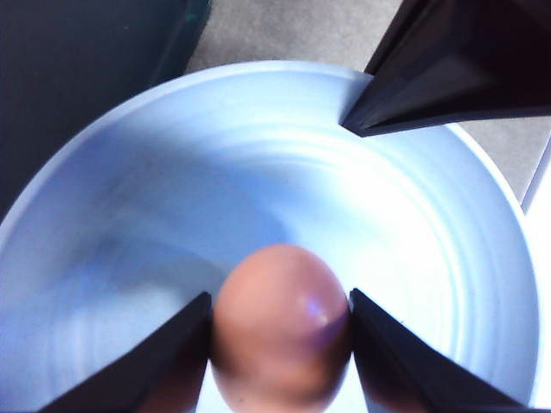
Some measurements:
Estimate the true distance between the egg seen at (279, 323) and the spot at (500, 37). Measure in cm. Round it. Answer "None" if you can't see it. Approximately 8 cm.
